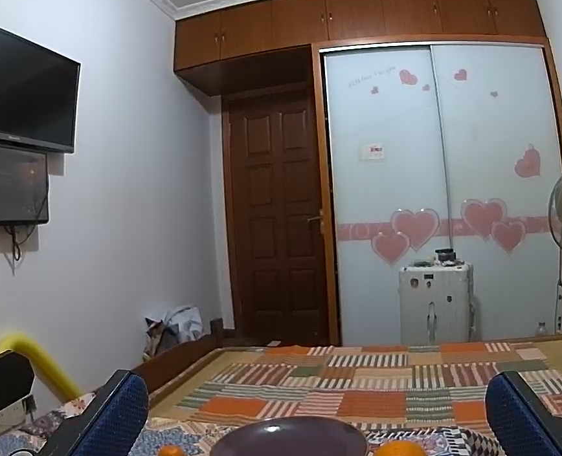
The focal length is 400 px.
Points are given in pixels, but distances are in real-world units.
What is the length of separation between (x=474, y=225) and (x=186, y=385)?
1.783m

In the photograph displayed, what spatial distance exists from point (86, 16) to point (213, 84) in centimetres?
138.1

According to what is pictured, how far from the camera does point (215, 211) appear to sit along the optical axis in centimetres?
323.3

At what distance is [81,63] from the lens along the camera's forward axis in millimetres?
1723

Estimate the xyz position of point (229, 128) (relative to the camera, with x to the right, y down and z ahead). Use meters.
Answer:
(-0.430, -0.824, 3.231)

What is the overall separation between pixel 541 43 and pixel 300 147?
6.334 ft

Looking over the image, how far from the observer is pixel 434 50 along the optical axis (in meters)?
2.208

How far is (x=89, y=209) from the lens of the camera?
179.9 cm

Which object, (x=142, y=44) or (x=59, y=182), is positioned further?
(x=142, y=44)

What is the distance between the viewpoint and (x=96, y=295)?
70.47 inches

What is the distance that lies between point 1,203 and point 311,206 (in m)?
2.199

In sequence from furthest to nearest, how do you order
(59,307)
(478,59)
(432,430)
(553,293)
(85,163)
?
(478,59), (553,293), (85,163), (59,307), (432,430)

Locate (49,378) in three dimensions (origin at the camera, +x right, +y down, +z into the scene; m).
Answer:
(-0.981, 0.595, 1.382)

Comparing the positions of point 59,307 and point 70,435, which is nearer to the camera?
point 70,435

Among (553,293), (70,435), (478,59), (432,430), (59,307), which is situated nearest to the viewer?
(70,435)

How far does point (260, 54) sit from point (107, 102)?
1064 millimetres

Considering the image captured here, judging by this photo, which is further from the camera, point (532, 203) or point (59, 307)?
point (532, 203)

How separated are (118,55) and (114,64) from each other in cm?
7.2

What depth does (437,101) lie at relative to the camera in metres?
2.211

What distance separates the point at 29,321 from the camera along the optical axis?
4.425ft

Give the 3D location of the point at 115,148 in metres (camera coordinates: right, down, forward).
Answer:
(-0.903, -0.444, 2.030)

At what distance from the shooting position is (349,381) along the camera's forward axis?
3.833 ft

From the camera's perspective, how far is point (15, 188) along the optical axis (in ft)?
4.175
